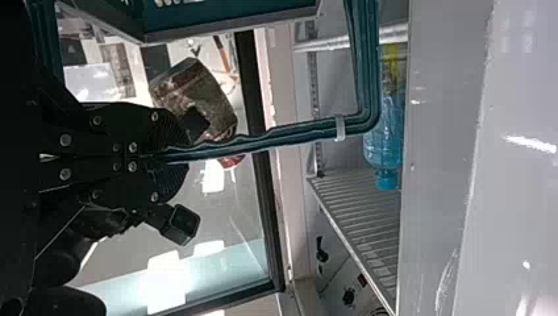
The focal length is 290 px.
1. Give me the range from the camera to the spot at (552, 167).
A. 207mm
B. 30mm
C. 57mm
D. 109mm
D
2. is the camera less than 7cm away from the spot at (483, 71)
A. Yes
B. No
B
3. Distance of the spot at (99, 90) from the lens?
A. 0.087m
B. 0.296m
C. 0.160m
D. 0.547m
D
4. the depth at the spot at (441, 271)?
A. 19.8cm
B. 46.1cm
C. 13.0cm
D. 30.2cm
C
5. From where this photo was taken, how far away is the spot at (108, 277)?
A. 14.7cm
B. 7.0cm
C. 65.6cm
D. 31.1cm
C
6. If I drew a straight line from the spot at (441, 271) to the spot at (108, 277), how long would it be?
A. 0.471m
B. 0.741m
B
